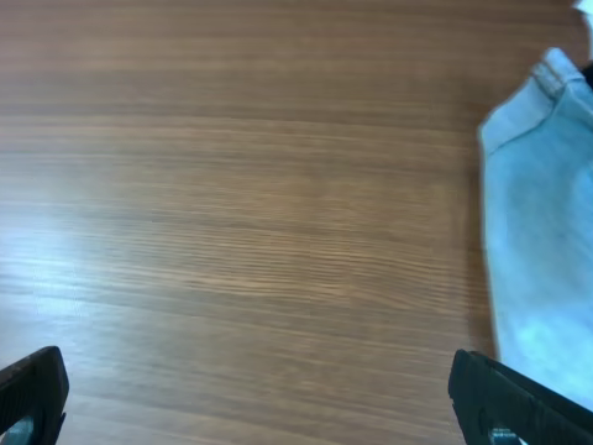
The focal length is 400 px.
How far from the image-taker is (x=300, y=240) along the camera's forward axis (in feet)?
0.99

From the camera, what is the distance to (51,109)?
1.170ft

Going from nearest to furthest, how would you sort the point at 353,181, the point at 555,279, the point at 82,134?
1. the point at 555,279
2. the point at 353,181
3. the point at 82,134

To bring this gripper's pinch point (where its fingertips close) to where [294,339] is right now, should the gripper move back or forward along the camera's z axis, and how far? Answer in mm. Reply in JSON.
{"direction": "forward", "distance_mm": 182}

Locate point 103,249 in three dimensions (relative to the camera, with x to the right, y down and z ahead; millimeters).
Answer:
(-152, 21, 305)

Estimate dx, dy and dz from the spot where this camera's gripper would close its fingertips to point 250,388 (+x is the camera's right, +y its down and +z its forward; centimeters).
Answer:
(-2.4, 7.7, 17.1)

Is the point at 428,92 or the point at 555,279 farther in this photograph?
the point at 428,92

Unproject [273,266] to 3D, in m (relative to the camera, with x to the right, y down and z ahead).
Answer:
(-0.017, 0.032, 0.296)

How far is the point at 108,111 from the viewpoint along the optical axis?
1.157 feet

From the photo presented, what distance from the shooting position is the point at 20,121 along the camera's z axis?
0.35m

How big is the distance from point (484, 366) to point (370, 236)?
21.8 cm

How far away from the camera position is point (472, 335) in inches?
10.82

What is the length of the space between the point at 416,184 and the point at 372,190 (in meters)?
0.03

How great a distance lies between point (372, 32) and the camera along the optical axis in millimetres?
371

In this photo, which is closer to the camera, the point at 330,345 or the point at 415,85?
the point at 330,345

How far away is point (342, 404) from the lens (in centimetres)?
26.2

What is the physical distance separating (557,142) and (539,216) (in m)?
0.05

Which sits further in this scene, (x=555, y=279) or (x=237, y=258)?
(x=237, y=258)

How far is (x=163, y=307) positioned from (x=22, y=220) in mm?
148

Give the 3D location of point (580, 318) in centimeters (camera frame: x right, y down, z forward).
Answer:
(15.8, 5.4, 23.5)

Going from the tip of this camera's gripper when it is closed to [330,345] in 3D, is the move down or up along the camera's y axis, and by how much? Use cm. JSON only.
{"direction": "down", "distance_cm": 4.9}

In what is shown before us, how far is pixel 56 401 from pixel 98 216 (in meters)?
0.26

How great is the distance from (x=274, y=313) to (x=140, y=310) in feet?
0.33

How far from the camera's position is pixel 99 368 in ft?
0.89

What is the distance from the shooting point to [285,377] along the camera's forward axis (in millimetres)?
268

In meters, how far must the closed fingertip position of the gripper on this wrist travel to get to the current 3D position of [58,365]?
0.05

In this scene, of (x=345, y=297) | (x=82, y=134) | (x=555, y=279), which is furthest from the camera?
(x=82, y=134)
